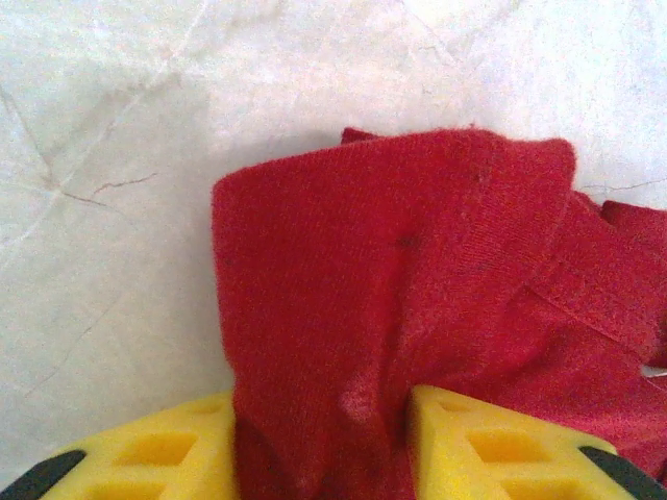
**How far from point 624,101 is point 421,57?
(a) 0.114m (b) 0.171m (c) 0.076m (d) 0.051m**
c

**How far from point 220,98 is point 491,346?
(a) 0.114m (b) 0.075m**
b

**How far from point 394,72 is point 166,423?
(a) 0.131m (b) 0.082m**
b

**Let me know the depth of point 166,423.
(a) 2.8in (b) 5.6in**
a

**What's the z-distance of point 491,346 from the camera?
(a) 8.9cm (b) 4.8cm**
a

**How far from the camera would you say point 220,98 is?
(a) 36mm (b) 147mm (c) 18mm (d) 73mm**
d

